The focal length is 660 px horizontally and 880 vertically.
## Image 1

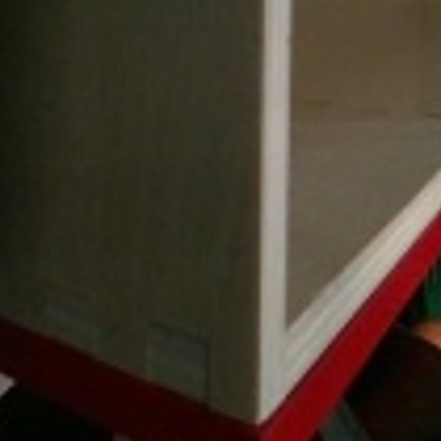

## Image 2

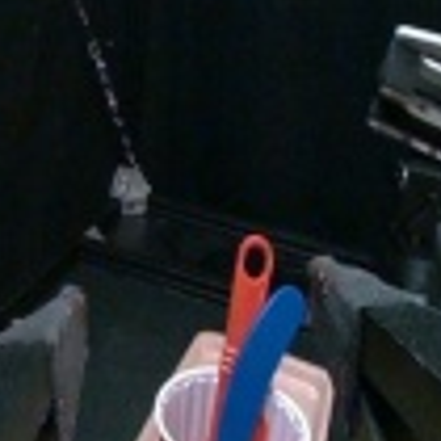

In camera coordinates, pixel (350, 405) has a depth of 130mm.
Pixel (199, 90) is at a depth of 881mm.
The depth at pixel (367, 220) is 866mm.
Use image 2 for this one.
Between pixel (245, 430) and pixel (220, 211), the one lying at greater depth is pixel (220, 211).
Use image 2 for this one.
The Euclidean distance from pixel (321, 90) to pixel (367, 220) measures 141mm.
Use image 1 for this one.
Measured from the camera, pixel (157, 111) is 62mm away.
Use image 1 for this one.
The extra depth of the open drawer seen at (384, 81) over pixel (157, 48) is 79mm.
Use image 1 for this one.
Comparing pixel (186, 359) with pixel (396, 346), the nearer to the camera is pixel (186, 359).
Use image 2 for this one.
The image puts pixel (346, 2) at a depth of 813mm.
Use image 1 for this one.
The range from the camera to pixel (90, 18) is 64mm.
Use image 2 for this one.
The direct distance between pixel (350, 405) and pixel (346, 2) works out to 733mm.
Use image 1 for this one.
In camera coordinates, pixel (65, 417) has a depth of 88mm.
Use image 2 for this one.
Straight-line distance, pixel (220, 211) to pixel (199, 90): 129mm.
